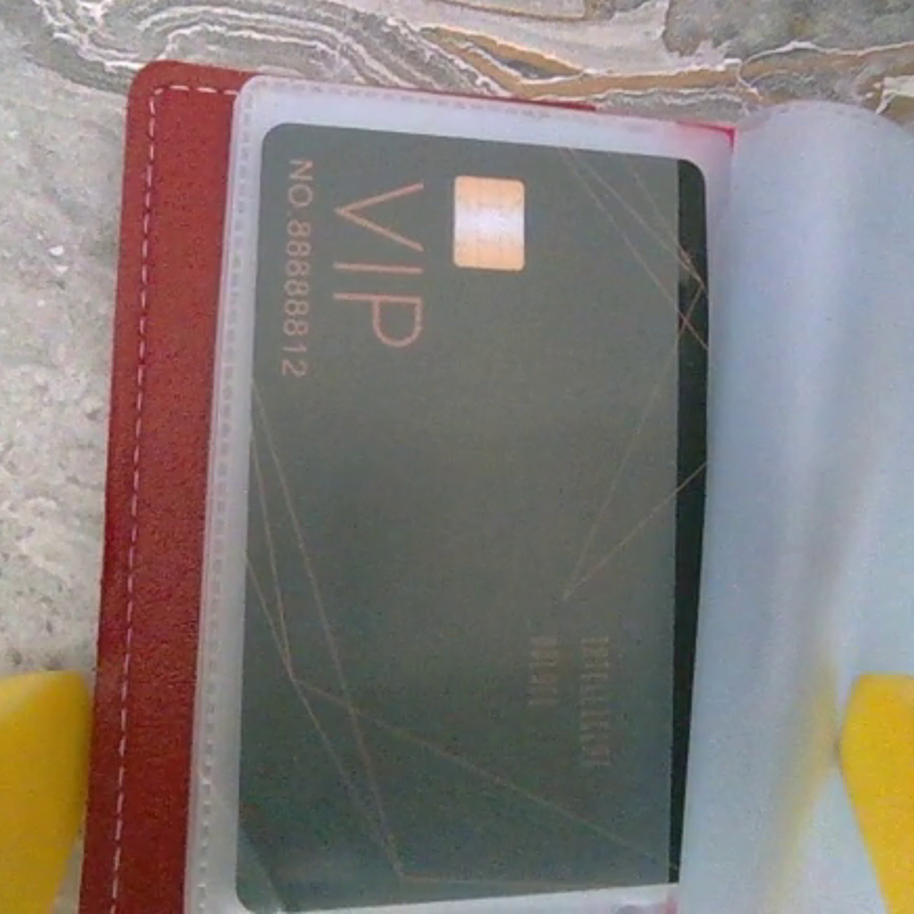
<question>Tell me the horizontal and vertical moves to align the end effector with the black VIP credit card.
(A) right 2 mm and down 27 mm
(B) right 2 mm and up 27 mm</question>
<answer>B</answer>
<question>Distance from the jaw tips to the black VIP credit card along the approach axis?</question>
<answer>14 mm.</answer>
